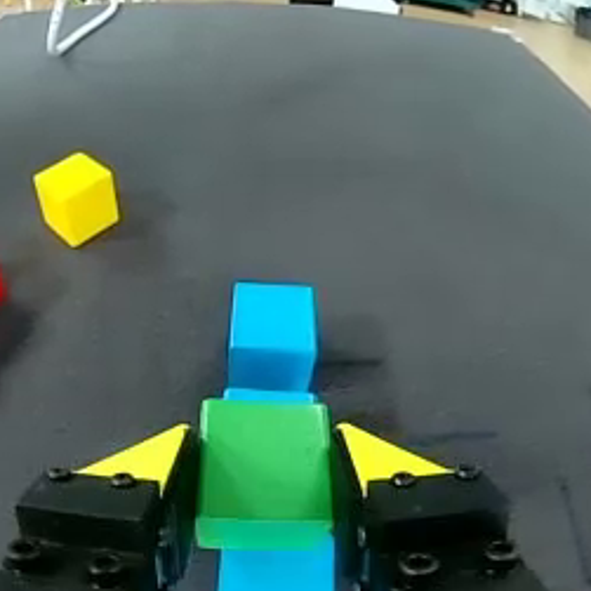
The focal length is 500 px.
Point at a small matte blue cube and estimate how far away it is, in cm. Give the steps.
Location: (274, 316)
Edge pixels: (229, 336), (316, 336)
Apparent size = 316 − 229 = 87 px
True size ≈ 3.0 cm
Distance = focal length × true size ÷ apparent size = 500 × 3.0 ÷ 87 = 17.2 cm
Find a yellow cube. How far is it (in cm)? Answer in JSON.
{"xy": [81, 208], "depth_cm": 22.7}
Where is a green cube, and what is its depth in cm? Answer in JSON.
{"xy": [262, 490], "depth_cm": 9.8}
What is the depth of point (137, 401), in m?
0.18
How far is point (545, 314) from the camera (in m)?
0.22
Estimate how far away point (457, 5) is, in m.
3.50
